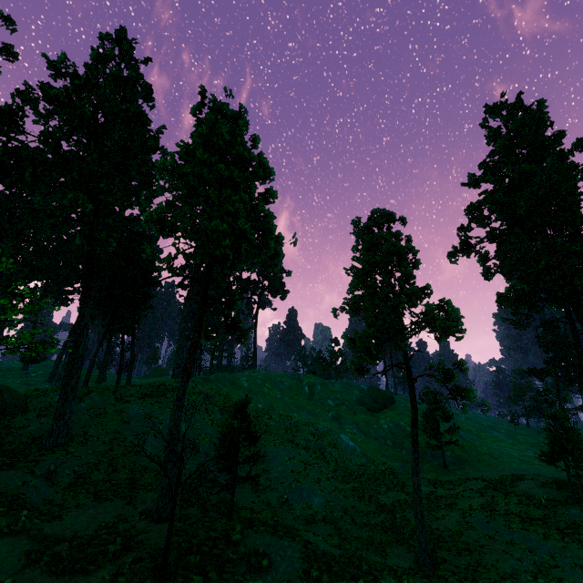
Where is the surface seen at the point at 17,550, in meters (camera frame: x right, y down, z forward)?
(-9.39, 8.89, 10.00)

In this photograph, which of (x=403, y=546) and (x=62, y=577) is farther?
(x=403, y=546)

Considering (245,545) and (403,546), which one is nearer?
(245,545)

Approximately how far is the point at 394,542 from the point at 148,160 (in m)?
33.8

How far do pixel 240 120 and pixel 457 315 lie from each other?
18.8 m

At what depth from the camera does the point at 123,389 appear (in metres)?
29.0

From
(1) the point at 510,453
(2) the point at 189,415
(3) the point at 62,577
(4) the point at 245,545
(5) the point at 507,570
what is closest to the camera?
(3) the point at 62,577

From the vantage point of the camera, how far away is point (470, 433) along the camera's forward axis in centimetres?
5328

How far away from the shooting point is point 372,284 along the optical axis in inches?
825

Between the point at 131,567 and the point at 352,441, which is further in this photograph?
the point at 352,441

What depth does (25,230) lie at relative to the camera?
4878cm

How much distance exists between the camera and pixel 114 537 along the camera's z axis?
11352 millimetres

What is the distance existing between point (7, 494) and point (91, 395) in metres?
13.7

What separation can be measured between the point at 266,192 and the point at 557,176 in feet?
84.3

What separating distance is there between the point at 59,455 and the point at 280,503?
14.6 meters

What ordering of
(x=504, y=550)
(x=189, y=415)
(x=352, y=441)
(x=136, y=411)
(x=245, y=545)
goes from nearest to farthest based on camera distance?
(x=245, y=545) < (x=504, y=550) < (x=136, y=411) < (x=189, y=415) < (x=352, y=441)

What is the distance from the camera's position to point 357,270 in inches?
905

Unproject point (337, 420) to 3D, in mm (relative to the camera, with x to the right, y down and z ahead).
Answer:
(6682, 18724, 42344)

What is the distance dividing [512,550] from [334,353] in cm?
4851

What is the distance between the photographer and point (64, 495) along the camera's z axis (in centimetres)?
1459

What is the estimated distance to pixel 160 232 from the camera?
1473cm

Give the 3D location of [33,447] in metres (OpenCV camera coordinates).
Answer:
(-15.92, 9.63, 17.97)

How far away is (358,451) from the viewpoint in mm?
34031
